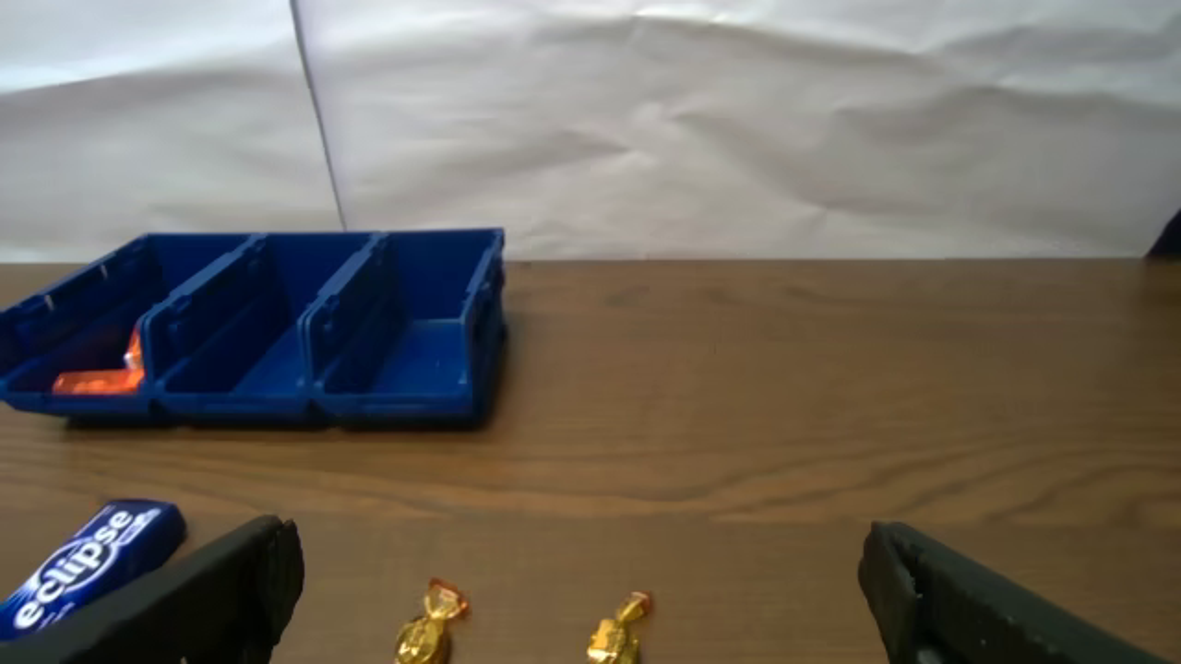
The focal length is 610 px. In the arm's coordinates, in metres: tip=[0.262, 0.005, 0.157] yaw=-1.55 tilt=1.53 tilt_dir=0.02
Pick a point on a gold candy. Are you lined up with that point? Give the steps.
Gold candy: at (445, 605)
Going straight down, the gripper lands: below the image
Offset right in the image ≈ -0.071 m
Offset up in the image ≈ 0.099 m
Image right, in the arm's axes = (cos(yaw), sin(yaw)) = (cos(-1.55), sin(-1.55)) = (0.021, -1.000)
Image up, in the arm's axes = (-sin(yaw), cos(yaw)) = (1.000, 0.021)
Move = offset right × image right + offset up × image up = -0.071 × (0.021, -1.000) + 0.099 × (1.000, 0.021) = (0.098, 0.073) m
Target = tip + move = (0.262, 0.005) + (0.098, 0.073) = (0.360, 0.078) m
Length of the move = √(0.098² + 0.073²) = 0.122 m
Lined up (within 0.02 m)? 0.122 ≥ 0.02, so no
